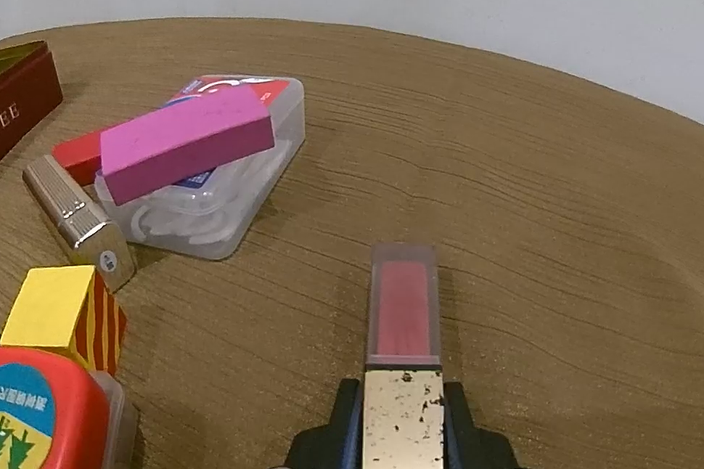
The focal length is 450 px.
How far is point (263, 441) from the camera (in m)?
0.132
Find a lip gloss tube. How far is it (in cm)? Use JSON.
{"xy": [403, 325], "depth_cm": 12.8}
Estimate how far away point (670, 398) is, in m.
0.153
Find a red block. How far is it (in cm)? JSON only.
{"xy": [75, 158], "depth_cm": 19.1}
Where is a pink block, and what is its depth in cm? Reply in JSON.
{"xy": [185, 144], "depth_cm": 14.4}
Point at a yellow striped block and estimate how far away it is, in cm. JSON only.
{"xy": [65, 319], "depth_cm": 11.1}
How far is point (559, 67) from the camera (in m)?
0.356
